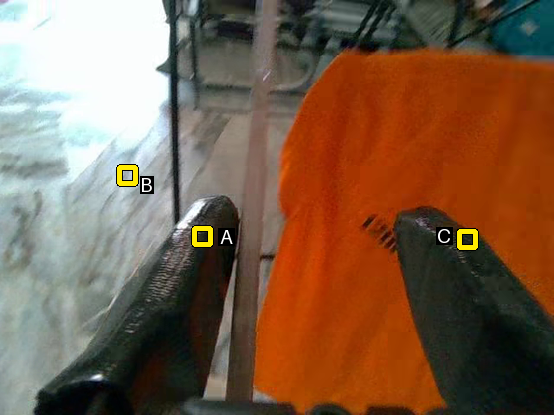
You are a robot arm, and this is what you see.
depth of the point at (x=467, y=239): 74 millimetres.
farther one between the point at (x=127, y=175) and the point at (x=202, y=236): The point at (x=127, y=175).
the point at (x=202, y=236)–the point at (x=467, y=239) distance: 56 millimetres.
